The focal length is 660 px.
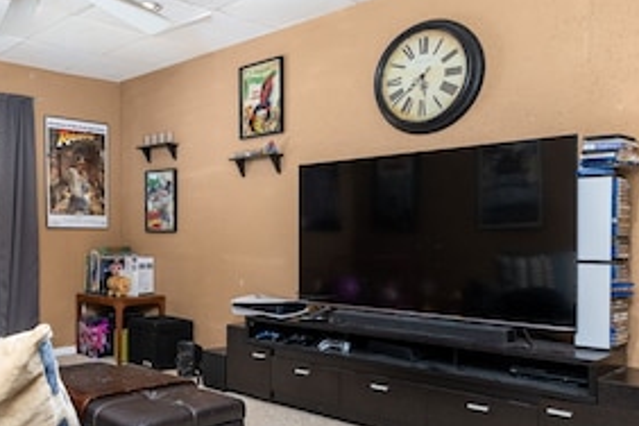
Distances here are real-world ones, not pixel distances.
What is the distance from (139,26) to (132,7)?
0.78ft

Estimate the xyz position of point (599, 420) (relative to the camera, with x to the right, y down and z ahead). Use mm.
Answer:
(1128, 880, 3010)

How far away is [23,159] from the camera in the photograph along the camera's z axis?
16.5 ft

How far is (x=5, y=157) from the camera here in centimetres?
494

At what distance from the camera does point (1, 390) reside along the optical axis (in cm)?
69

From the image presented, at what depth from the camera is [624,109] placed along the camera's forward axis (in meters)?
3.54

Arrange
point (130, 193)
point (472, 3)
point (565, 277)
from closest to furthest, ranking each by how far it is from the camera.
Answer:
point (565, 277) → point (472, 3) → point (130, 193)

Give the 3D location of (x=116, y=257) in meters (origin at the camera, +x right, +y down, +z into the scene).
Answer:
(-1.73, 0.37, 5.41)

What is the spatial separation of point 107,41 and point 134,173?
1.34m

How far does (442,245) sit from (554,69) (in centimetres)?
102

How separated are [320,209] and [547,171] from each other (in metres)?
1.37

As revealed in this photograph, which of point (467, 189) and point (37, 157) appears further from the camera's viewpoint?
point (37, 157)

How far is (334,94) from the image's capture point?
4.54 metres

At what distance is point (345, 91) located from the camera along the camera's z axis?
14.7ft

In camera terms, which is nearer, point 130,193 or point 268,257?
point 268,257

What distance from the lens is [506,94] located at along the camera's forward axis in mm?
3885

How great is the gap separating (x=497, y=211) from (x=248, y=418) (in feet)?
5.74

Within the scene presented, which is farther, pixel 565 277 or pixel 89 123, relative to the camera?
pixel 89 123

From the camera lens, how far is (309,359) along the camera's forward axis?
13.0 feet

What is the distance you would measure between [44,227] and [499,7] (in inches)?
144

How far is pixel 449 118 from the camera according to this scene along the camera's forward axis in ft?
13.2

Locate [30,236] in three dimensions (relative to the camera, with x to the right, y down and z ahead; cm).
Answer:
(-233, 18, 502)

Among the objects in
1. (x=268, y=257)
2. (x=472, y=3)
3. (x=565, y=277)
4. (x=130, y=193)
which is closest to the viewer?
(x=565, y=277)
